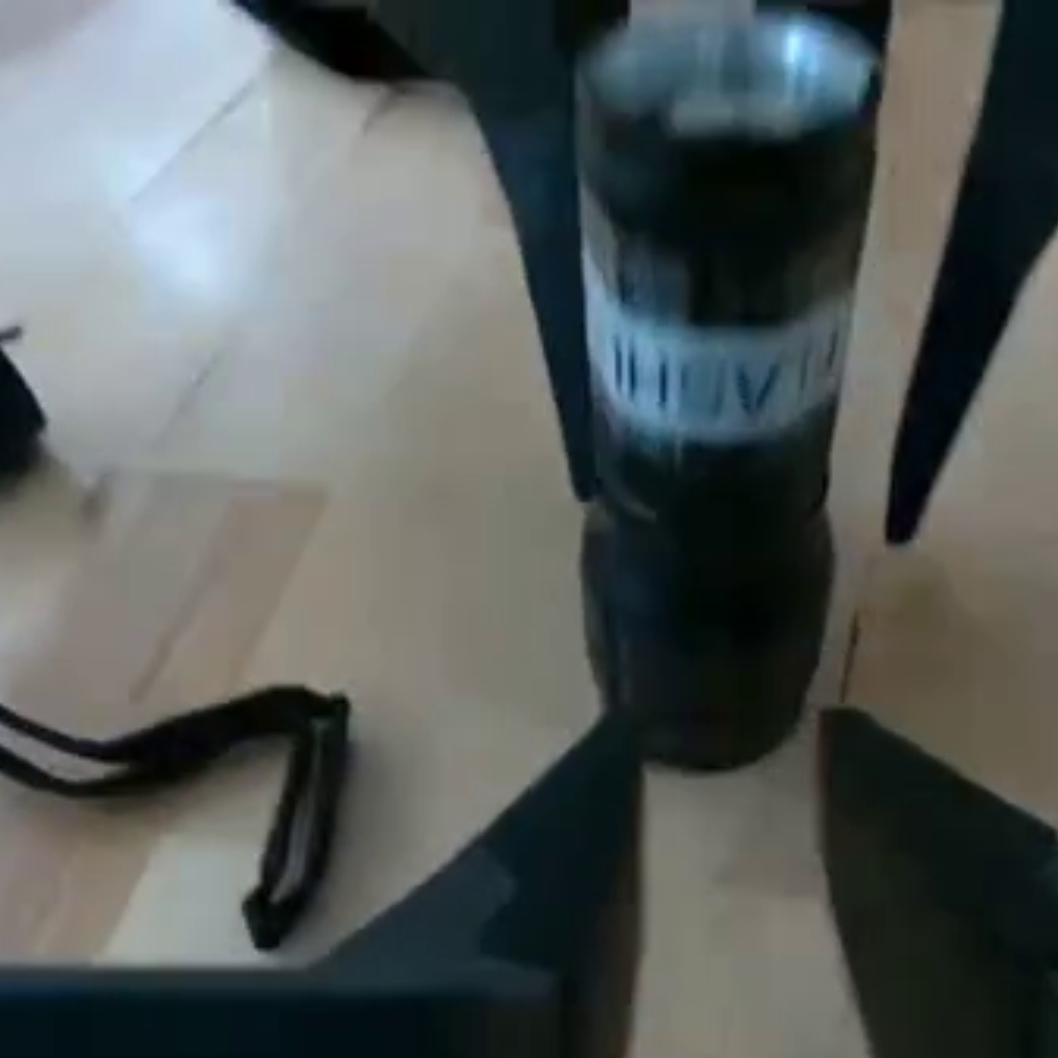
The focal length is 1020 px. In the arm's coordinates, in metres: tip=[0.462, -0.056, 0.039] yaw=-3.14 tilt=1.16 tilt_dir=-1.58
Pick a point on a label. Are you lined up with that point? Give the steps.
Label: pixel (698, 381)
Where the gripper would land if it went straight down: (714, 905)
Error right in the image ≈ -0.005 m
Error up in the image ≈ 0.019 m
Image right, in the arm's axes = (cos(yaw), sin(yaw)) = (cos(-3.14), sin(-3.14)) = (-1.000, -0.002)
Image up, in the arm's axes = (-sin(yaw), cos(yaw)) = (0.002, -1.000)
Move = error right × image right + error up × image up = -0.005 × (-1.000, -0.002) + 0.019 × (0.002, -1.000) = (0.005, -0.019) m
New position = tip + move = (0.462, -0.056) + (0.005, -0.019) = (0.467, -0.075) m
Length of the move = √(0.005² + (-0.019)²) = 0.01965 m
Lined up (within 0.02 m)? 0.01965 < 0.02, so yes
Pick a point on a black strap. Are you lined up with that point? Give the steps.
Black strap: pixel (161, 755)
Where the gripper would land if it went straight down: (714, 905)
Error right in the image ≈ -0.079 m
Error up in the image ≈ 0.022 m
Image right, in the arm's axes = (cos(yaw), sin(yaw)) = (cos(-3.14), sin(-3.14)) = (-1.000, -0.002)
Image up, in the arm's axes = (-sin(yaw), cos(yaw)) = (0.002, -1.000)
Move = error right × image right + error up × image up = -0.079 × (-1.000, -0.002) + 0.022 × (0.002, -1.000) = (0.079, -0.022) m
New position = tip + move = (0.462, -0.056) + (0.079, -0.022) = (0.541, -0.078) m
Length of the move = √(0.079² + (-0.022)²) = 0.082 m
Lined up (within 0.02 m)? 0.082 ≥ 0.02, so no
